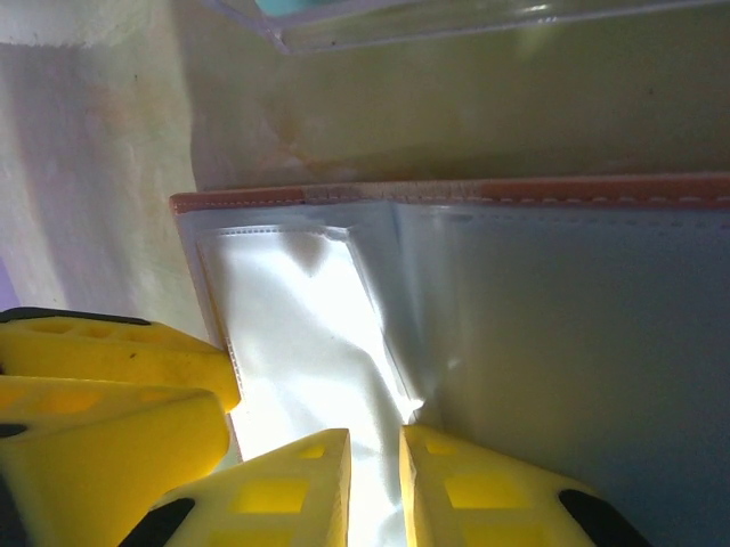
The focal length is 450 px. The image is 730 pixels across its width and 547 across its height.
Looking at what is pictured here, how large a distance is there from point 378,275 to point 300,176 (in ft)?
0.105

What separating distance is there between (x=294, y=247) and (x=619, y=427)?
0.218 ft

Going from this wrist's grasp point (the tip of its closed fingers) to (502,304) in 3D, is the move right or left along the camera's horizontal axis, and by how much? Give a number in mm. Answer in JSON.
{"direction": "right", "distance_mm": 20}

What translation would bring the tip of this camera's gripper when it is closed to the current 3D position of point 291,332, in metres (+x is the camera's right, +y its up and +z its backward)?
(-0.020, 0.023, -0.014)

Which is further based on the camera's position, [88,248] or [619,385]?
[88,248]

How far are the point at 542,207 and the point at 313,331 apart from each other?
5.8 centimetres

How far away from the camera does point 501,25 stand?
60 mm

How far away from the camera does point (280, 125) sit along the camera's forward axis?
98mm

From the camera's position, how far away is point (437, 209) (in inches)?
2.87

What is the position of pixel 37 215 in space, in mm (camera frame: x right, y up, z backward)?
(-215, 38, -285)

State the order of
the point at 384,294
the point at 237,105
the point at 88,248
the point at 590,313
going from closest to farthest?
the point at 590,313
the point at 384,294
the point at 237,105
the point at 88,248

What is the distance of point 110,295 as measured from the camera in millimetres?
229

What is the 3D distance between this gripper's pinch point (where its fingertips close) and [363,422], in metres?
0.010

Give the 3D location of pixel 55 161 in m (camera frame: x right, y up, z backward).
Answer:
(-0.157, 0.057, -0.220)

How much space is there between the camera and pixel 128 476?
0.081m

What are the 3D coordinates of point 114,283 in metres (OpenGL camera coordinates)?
(-0.125, -0.004, -0.217)

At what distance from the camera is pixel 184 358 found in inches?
4.72

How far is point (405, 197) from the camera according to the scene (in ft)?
0.254

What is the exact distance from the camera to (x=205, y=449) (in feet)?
0.311

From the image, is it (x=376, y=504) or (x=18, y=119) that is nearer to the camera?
(x=376, y=504)

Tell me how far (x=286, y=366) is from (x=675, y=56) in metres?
0.097

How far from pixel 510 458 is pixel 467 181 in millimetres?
46

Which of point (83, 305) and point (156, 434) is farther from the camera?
point (83, 305)

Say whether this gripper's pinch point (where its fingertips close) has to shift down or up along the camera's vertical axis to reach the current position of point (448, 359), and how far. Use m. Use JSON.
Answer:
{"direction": "up", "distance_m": 0.021}

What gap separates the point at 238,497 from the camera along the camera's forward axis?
0.219 feet

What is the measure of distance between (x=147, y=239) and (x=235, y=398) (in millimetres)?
80

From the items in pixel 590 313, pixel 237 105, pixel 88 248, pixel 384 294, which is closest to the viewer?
pixel 590 313
